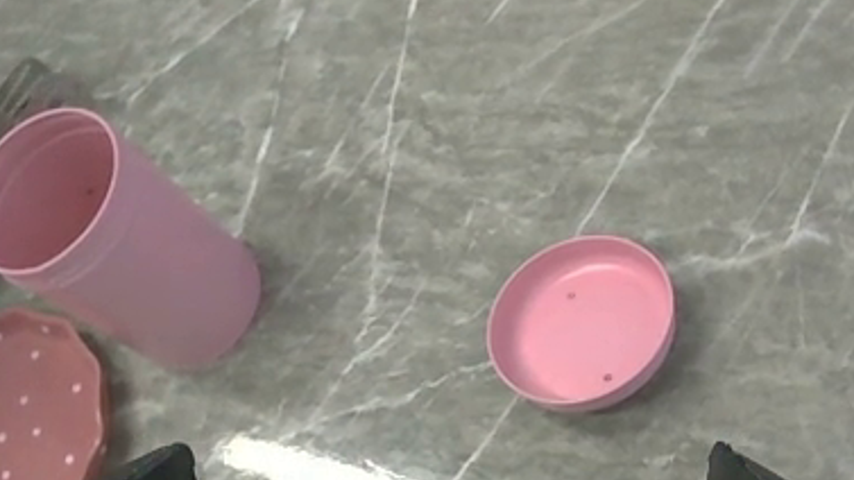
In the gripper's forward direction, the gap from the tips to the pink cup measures 0.288 m.
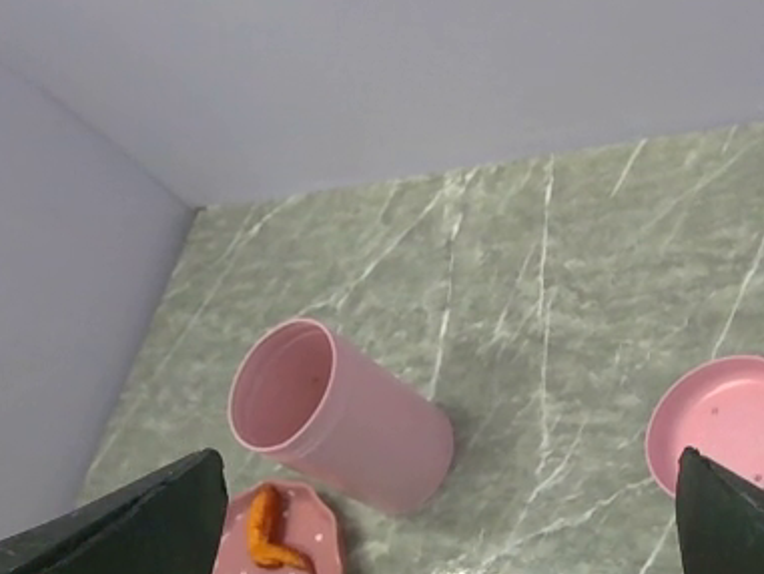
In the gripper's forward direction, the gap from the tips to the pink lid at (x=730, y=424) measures 0.241 m.
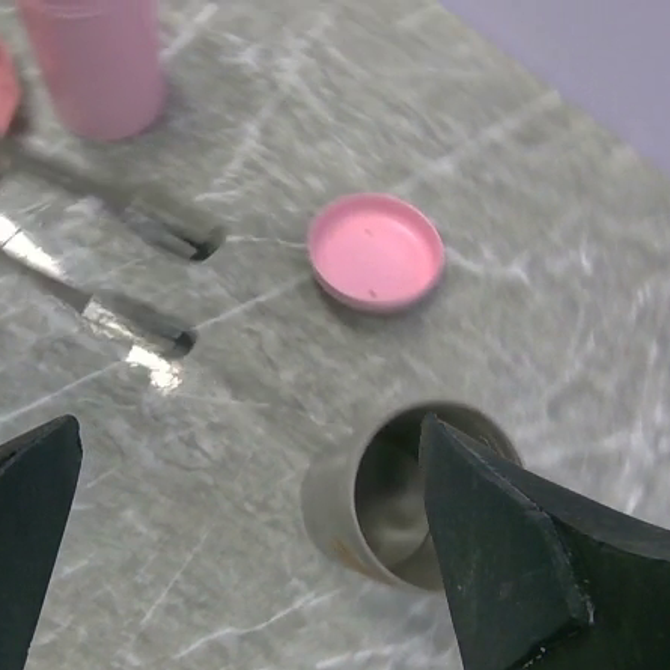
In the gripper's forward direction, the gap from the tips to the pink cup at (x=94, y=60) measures 0.368 m.
